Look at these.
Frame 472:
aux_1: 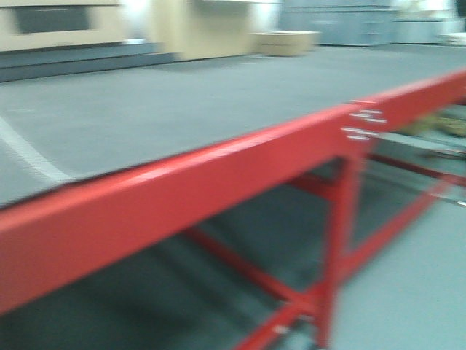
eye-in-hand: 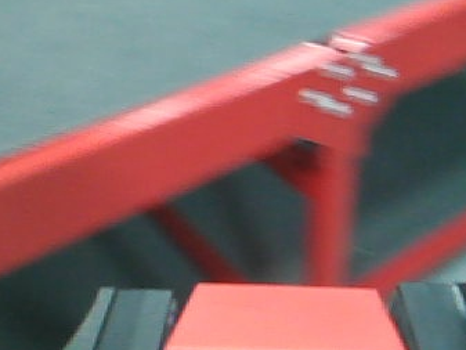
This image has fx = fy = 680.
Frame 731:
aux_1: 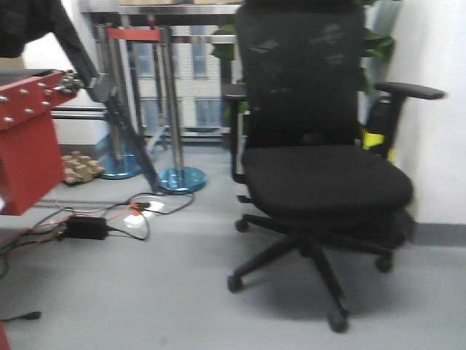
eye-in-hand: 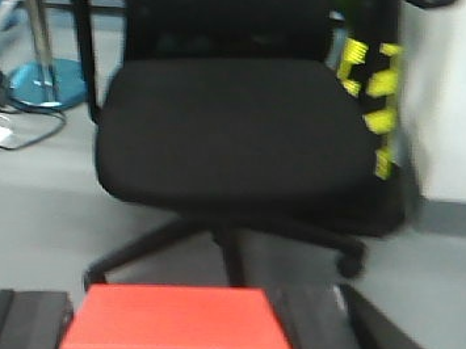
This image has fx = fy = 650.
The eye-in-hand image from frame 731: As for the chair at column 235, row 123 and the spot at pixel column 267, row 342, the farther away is the chair at column 235, row 123.
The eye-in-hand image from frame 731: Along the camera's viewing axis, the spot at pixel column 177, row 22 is 1395 mm out.
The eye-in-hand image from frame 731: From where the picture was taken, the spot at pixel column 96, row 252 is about 1503 mm away.
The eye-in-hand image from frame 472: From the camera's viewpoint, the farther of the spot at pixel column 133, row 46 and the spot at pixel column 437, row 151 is the spot at pixel column 437, row 151.
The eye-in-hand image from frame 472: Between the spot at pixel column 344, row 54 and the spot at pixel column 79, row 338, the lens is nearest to the spot at pixel column 79, row 338.
